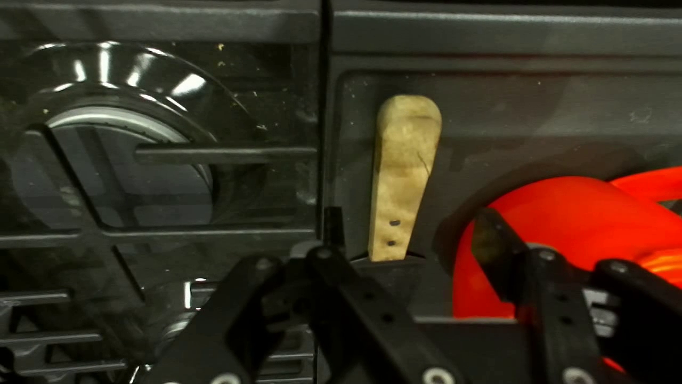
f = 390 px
> Let me know the depth of the spot at (259, 70). Roughly is fine. Say it as you would aloud.
One hundred seventy-three millimetres
> What is the Euclidean distance between the spot at (137, 210) and the spot at (488, 106)? Roughly is fine. Say it as you would aloud.
Two hundred millimetres
> What is the depth value of the spot at (450, 350)? Roughly is fine. Say it as you would aloud.
Eighty-six millimetres
> how far apart the spot at (534, 33) and the spot at (344, 117)
Roughly is fine. Say it as you would aloud.
Eighty-seven millimetres
> The spot at (137, 210) is how far from the camera? Roughly is fine. Say it as you would aloud.
Two hundred twenty-seven millimetres
> the depth at the spot at (534, 33)? Roughly is fine. Say it as you would aloud.
One hundred fifty-nine millimetres
> What distance is the spot at (35, 256) from the camera at? Roughly is fine. Say it as you would aloud.
Two hundred forty-two millimetres
